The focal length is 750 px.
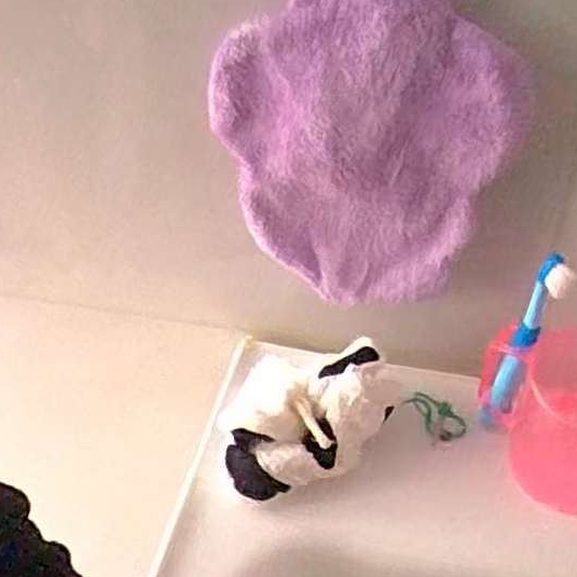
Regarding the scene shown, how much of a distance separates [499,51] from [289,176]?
12.7 cm

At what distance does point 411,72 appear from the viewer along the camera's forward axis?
0.362m

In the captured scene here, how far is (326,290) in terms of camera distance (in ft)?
1.595

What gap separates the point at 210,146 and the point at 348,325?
6.07 inches

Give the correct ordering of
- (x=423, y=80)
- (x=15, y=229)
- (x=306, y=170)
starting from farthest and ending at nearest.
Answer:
(x=15, y=229), (x=306, y=170), (x=423, y=80)

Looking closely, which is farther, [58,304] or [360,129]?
[58,304]

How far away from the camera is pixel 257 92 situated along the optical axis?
40.0 centimetres

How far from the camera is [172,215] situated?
1.666ft

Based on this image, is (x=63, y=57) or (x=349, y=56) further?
(x=63, y=57)

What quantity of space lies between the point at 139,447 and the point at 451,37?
0.428 metres

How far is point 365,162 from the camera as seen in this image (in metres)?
0.403

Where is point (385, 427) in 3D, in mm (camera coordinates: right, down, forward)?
(61, 88, 472)

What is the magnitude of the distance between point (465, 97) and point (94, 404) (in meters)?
0.411

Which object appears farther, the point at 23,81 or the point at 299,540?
the point at 23,81

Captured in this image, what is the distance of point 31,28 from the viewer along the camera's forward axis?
46.8 centimetres

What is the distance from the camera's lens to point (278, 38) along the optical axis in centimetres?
38.5

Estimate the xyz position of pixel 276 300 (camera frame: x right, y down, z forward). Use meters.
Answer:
(-0.008, 0.008, 0.511)

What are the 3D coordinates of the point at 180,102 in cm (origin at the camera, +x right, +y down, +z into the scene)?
(-6.2, -10.7, 43.5)

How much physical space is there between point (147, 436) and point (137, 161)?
253 mm

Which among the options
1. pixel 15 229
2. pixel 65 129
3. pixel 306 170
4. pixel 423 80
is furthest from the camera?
pixel 15 229

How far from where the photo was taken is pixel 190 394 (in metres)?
0.602

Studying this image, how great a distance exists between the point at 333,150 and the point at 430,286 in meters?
0.108

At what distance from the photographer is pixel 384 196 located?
1.378 feet
